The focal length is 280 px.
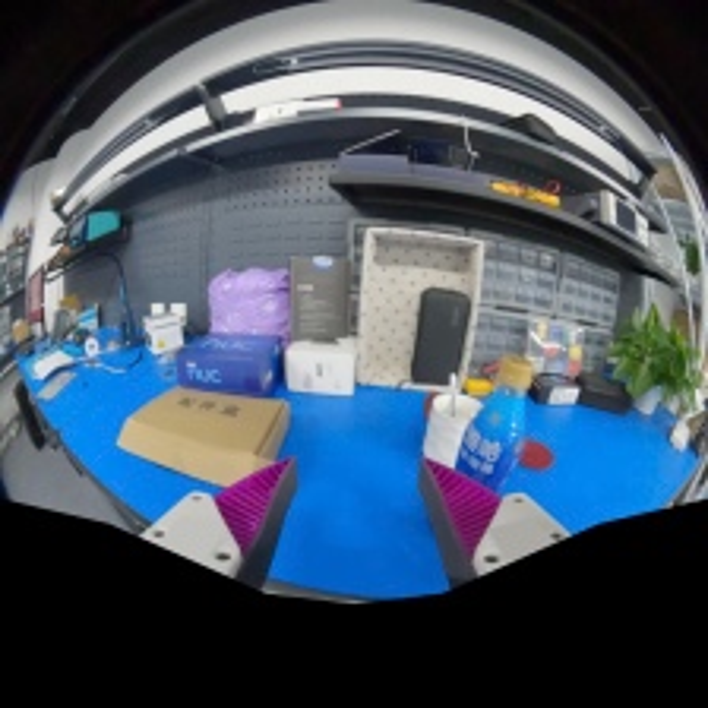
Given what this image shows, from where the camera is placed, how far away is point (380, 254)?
0.609 metres

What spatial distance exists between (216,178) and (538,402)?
1.221 meters

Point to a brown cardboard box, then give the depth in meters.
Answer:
(203,434), 0.318 meters

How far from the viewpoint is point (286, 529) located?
26.3 centimetres

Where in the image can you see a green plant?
[655, 361]

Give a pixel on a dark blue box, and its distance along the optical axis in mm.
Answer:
(229, 365), 474 mm

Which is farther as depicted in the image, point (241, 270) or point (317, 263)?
point (241, 270)

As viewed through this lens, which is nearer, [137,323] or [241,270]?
[241,270]

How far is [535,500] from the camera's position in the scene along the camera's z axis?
286mm

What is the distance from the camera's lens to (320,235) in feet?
2.574

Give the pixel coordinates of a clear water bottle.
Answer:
(494, 437)

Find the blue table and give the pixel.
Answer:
(355, 475)

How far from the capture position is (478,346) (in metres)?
0.671

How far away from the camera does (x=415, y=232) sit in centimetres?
51.0

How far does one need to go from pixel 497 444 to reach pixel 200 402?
41.9cm

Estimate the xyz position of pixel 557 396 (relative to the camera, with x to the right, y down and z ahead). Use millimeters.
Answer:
(501, 110, 541)

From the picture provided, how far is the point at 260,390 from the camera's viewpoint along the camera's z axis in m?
0.489

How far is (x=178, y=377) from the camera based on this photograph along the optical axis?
48.9 centimetres

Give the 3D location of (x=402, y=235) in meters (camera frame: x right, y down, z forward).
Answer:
(0.097, -0.241, 0.529)

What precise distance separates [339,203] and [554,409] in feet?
2.683

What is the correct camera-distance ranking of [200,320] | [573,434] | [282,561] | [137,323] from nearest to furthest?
1. [282,561]
2. [573,434]
3. [200,320]
4. [137,323]

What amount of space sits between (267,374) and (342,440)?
0.200 meters
